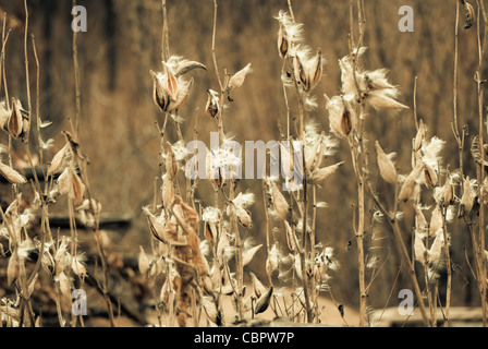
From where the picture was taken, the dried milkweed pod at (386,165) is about 5 feet away.
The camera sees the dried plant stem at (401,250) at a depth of 5 feet.
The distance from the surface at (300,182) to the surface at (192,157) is 1 foot.
